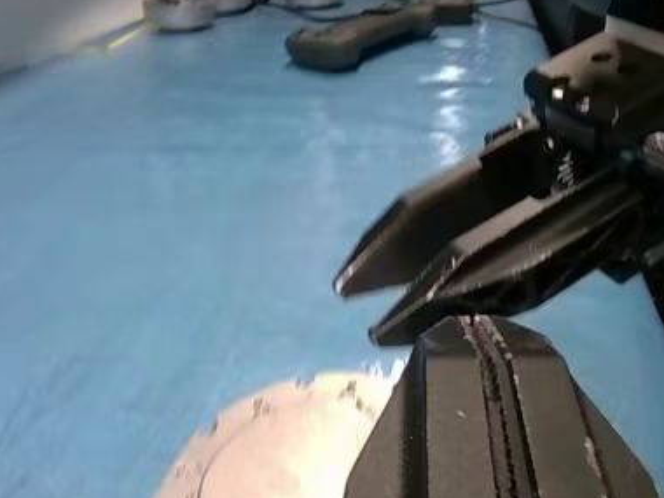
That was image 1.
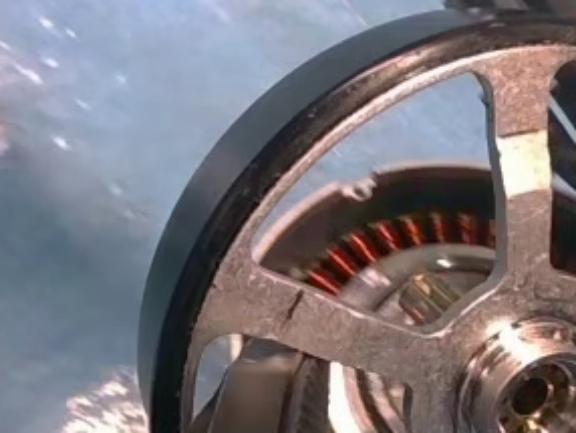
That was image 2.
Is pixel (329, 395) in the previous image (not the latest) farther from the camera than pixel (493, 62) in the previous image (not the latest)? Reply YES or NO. NO
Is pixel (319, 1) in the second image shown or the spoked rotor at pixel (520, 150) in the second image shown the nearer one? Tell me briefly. Looks like the spoked rotor at pixel (520, 150) in the second image shown.
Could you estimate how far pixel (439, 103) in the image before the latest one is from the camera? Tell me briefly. Estimated at 60.4 cm.
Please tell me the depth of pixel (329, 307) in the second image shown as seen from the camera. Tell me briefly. Pixel (329, 307) in the second image shown sits about 8.3 cm away.
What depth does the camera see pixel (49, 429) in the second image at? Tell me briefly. That's 16.7 cm.
